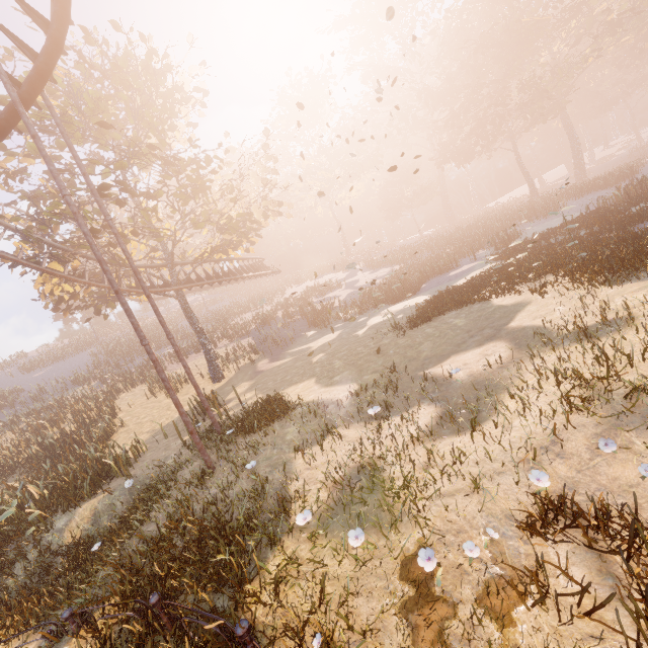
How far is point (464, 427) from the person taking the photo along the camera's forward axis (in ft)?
20.7

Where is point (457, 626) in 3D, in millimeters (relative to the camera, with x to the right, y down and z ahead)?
(1430, 3247, 3480)

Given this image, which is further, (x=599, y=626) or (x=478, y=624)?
(x=478, y=624)

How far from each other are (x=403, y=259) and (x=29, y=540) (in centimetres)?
3360

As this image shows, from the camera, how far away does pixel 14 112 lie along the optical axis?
27.2 ft

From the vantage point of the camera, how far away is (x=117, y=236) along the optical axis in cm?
988

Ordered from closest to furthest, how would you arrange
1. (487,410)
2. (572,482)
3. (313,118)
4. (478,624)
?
(478,624)
(572,482)
(487,410)
(313,118)

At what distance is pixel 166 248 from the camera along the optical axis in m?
20.8

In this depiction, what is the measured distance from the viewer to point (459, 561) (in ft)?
13.4

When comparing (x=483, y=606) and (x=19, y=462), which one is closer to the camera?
(x=483, y=606)

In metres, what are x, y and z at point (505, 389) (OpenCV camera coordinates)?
(3.83, 1.37, 6.82)

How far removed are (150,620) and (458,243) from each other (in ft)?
116

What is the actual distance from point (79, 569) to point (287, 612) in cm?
772

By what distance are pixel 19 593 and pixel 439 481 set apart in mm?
11028

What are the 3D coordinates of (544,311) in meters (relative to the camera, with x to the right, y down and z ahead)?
(6.27, -0.36, 9.22)

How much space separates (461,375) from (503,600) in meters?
5.55

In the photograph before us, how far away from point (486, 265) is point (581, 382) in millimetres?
16260

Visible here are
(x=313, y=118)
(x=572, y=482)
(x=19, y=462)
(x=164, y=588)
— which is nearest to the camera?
(x=572, y=482)

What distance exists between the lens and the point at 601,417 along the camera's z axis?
4.70 meters

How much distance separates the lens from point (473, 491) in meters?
4.75

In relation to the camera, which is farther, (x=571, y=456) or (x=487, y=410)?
(x=487, y=410)

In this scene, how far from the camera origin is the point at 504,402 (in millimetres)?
6418

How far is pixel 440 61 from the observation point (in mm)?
43344
